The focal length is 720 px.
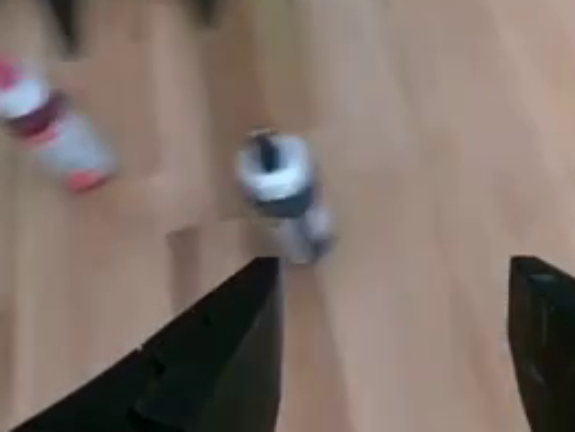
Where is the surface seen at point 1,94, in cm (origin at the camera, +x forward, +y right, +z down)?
(35.8, -14.0, -6.0)

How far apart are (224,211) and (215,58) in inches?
4.31

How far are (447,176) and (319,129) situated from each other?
0.269 feet

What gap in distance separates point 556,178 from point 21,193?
31.8cm

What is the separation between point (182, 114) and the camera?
17.78 inches

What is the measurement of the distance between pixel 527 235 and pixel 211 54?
0.230 m

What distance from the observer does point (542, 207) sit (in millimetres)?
388

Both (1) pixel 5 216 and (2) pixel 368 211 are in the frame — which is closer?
(2) pixel 368 211

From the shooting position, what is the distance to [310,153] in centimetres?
42.6

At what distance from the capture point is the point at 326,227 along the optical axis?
0.383 meters

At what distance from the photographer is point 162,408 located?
0.212ft

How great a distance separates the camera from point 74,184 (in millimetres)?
432

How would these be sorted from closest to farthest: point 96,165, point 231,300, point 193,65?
1. point 231,300
2. point 96,165
3. point 193,65

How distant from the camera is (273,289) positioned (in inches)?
3.78

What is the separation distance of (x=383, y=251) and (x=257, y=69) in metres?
0.147

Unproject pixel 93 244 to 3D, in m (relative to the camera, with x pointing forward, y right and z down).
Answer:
(0.425, -0.111, 0.016)

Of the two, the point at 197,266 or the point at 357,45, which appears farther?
the point at 357,45

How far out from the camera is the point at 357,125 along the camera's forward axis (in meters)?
0.427

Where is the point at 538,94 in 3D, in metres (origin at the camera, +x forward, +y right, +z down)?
(0.415, 0.150, -0.073)

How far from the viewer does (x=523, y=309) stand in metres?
0.098

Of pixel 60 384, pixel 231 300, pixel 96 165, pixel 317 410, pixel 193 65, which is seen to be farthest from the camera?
pixel 193 65

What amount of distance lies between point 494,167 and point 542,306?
12.94 inches

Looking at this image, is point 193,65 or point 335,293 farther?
point 193,65
